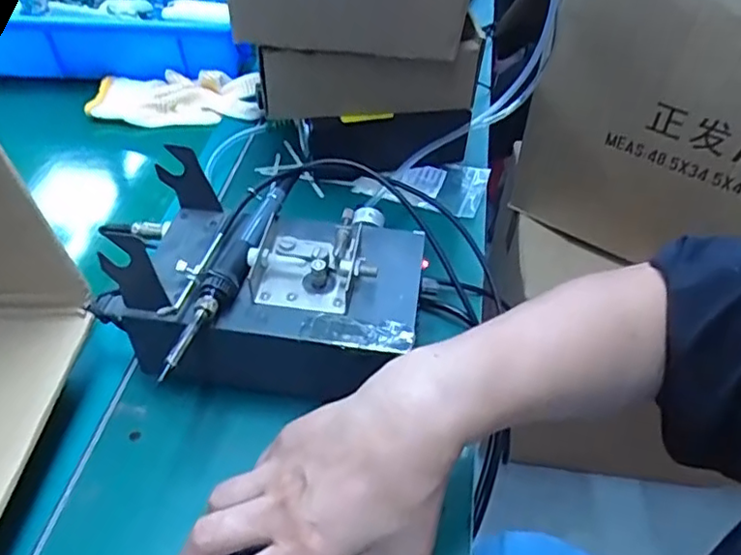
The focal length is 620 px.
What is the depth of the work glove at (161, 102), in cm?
70.1
